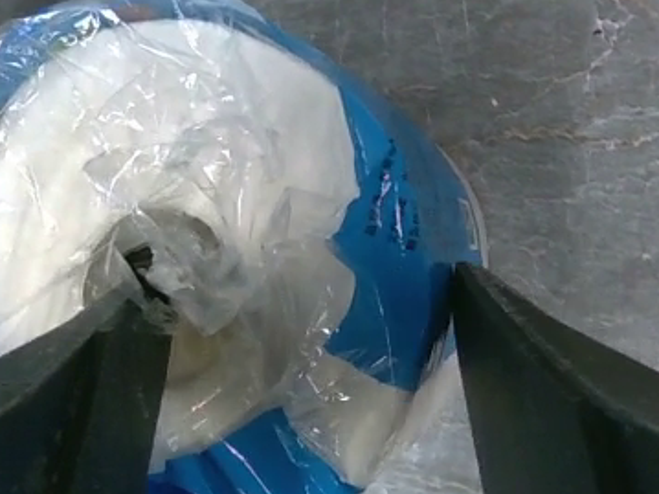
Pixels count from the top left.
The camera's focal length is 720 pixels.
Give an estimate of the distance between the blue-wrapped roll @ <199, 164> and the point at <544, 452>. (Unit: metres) 0.074
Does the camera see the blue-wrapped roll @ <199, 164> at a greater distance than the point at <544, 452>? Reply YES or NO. YES
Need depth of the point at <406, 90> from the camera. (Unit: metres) 0.228
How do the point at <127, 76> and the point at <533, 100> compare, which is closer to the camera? point at <127, 76>
